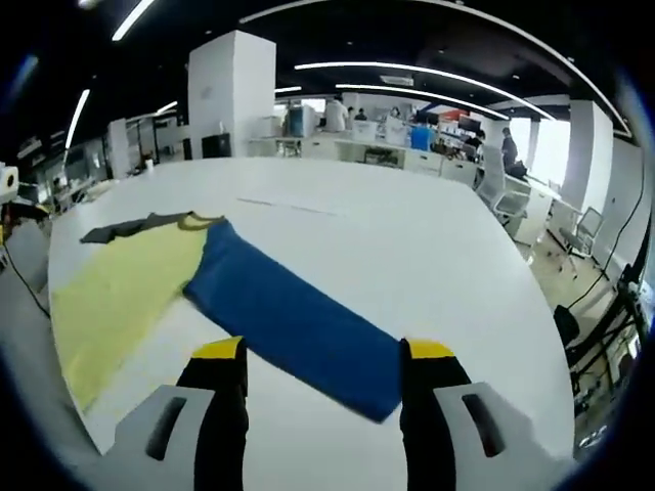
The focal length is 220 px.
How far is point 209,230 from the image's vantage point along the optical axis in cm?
38.8

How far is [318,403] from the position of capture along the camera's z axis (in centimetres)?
14.6

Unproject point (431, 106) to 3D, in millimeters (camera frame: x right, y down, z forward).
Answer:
(3281, -4269, 4985)

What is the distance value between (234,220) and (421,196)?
516mm

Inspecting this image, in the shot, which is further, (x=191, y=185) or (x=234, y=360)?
(x=191, y=185)

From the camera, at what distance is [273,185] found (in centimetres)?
64.4

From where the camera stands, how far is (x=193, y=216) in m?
0.452

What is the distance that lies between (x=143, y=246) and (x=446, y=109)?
737.2 centimetres

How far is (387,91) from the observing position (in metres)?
5.258

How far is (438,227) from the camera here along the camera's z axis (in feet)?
1.392

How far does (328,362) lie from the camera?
7.18 inches

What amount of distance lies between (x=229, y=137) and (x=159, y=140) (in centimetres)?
533.6

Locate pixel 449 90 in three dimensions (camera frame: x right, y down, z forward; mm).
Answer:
(3524, -4373, 4088)

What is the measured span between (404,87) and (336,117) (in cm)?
318.0

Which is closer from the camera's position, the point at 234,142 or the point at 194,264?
the point at 194,264

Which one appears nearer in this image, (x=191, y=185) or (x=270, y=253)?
(x=270, y=253)

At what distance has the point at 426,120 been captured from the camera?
14.877ft

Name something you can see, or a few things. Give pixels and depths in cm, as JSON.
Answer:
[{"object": "desk", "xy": [409, 246], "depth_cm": 35.8}]
